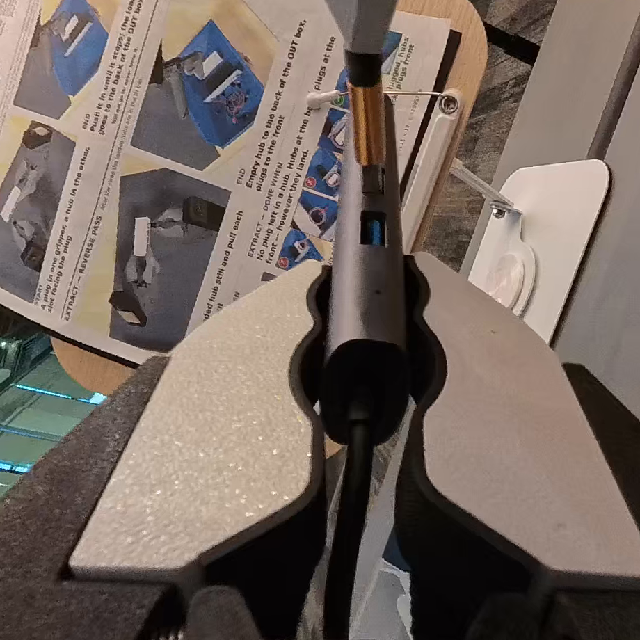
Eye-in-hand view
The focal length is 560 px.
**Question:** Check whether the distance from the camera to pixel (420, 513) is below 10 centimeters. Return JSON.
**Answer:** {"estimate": true}

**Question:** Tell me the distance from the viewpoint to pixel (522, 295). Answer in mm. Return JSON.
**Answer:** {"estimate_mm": 435}

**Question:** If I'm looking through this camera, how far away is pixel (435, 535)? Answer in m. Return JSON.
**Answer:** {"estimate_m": 0.070}

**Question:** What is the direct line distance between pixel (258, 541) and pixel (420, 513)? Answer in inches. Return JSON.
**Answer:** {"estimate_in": 0.8}

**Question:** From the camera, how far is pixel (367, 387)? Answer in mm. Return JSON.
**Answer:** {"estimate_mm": 95}

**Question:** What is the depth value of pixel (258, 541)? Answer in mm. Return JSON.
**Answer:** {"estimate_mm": 68}

